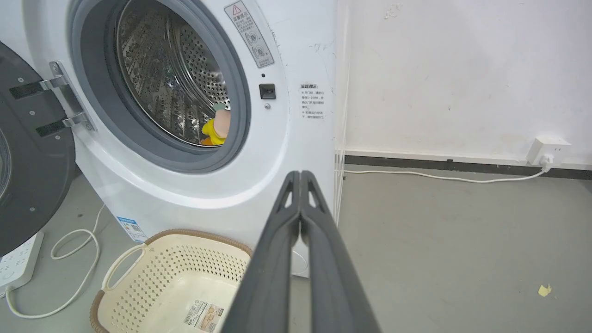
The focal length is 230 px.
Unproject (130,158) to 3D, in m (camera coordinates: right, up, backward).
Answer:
(-0.359, 0.009, -0.496)

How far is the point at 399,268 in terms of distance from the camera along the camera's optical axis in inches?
22.77

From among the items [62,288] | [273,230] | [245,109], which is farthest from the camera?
[62,288]

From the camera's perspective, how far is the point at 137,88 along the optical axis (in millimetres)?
512

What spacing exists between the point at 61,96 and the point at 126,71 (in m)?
0.13

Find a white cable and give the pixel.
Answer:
[62, 254]

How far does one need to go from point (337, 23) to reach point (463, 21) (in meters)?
0.61

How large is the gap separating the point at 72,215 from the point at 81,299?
17.04 inches

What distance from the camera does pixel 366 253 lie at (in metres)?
0.62

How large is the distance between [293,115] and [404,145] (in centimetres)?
68.4

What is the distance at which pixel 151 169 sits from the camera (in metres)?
0.50

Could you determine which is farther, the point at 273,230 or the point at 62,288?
the point at 62,288

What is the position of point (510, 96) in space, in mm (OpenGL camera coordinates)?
(685, 207, -680)

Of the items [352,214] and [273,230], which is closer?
[273,230]

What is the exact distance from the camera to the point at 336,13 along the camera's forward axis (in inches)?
9.38

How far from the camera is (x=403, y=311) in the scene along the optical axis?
49.5cm

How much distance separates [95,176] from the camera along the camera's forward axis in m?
0.54

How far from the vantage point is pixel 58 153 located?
42.7 centimetres
